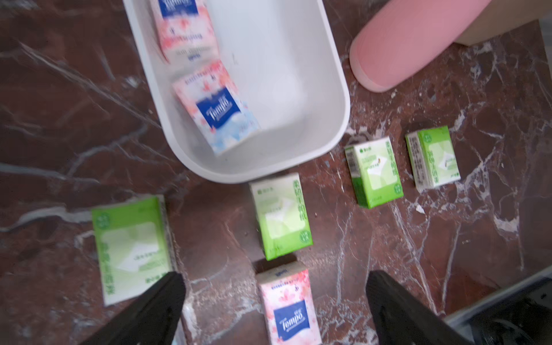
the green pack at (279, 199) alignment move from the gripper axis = Right 0.4 centimeters; down 2.5 centimeters.
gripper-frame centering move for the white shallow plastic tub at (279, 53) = Right 0.5 centimeters; up 10.1 centimeters.
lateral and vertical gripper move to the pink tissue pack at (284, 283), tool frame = Right 1.0 centimeters; down 9.4 centimeters.
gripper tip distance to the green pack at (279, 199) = 10.5 centimeters.
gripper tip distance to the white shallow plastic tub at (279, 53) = 23.3 centimeters.
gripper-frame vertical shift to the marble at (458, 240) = Down 13.5 centimeters.
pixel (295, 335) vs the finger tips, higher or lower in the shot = Lower.
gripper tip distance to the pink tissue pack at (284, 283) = 11.4 centimeters.
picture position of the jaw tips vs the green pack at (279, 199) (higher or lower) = Lower.
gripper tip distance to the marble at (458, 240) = 35.0 centimeters.
